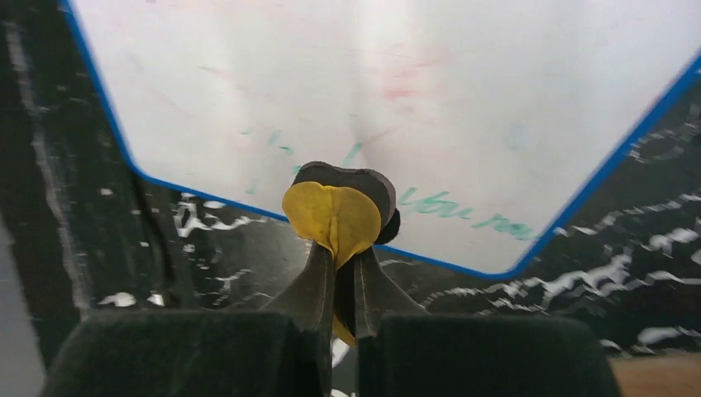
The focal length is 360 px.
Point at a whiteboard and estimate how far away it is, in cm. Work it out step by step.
Pixel: (485, 98)
Edge pixels: (118, 138), (635, 138)
Size in pixels = 635 - 118 = 517 px
Actual size ≈ 37.8 cm
Depth = focal length · actual size / size in pixels = 360 · 37.8 / 517 = 26.3 cm
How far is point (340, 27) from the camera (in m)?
0.24
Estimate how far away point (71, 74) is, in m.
0.27
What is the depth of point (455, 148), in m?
0.26
